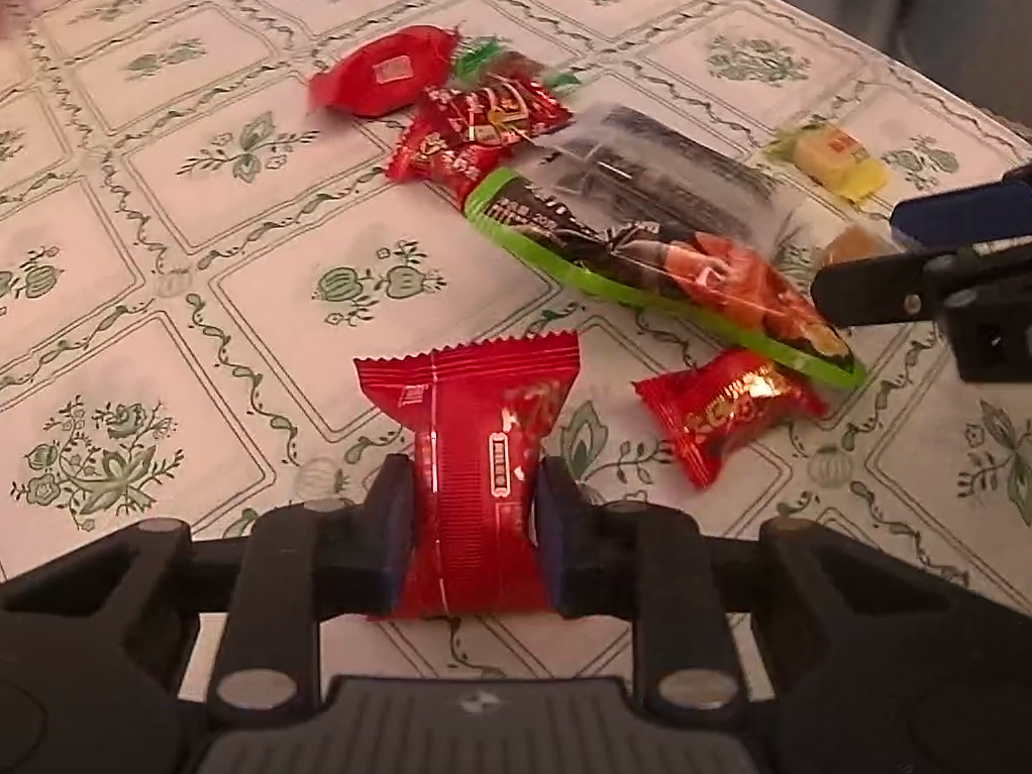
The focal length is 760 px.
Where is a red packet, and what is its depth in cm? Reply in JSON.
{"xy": [479, 461], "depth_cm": 14.1}
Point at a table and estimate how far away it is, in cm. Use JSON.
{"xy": [24, 219], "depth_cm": 25.0}
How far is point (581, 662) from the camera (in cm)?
15.3
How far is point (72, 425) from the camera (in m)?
0.194
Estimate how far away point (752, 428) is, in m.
0.184
